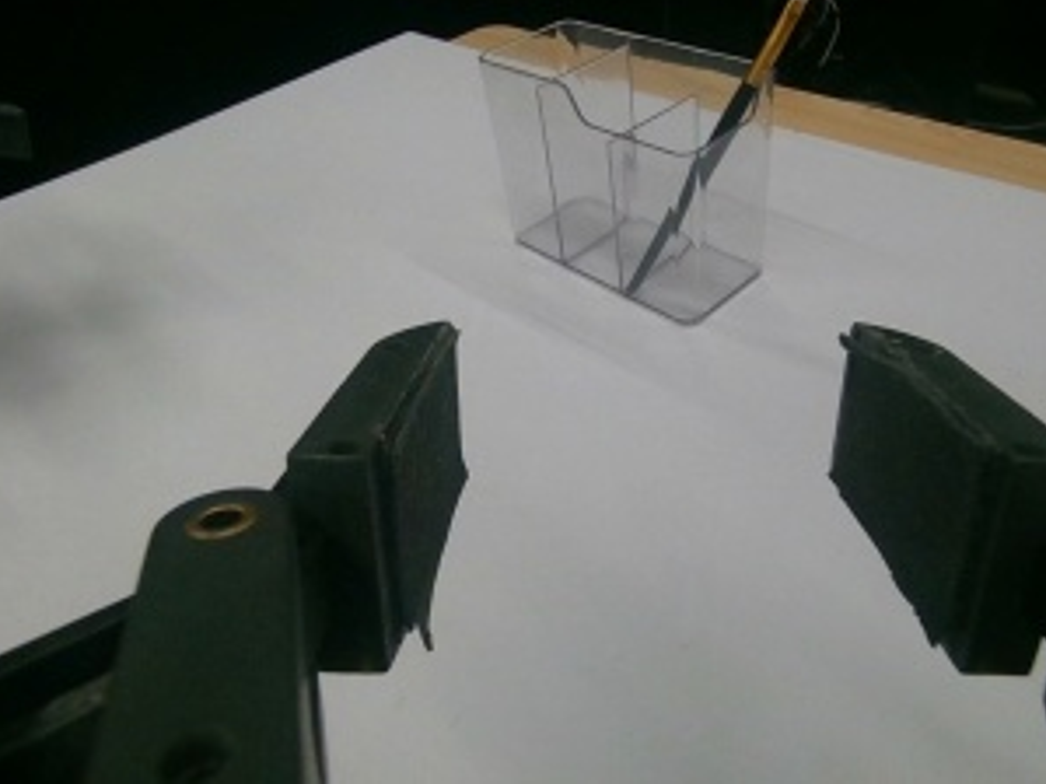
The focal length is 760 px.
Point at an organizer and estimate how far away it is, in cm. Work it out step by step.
Position in the image: (610, 99)
Endpoints: (613, 287), (629, 36)
Apparent size = √((629 − 613)² + (287 − 36)²) = 252 px
Real size ≈ 11.8 cm
Distance from the camera = focal length × real size ÷ apparent size = 760 × 11.8 ÷ 252 = 35.6 cm
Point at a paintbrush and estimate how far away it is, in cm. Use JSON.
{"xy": [732, 113], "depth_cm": 31.7}
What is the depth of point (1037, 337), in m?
0.322
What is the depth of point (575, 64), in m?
0.382
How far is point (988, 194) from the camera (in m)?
0.408
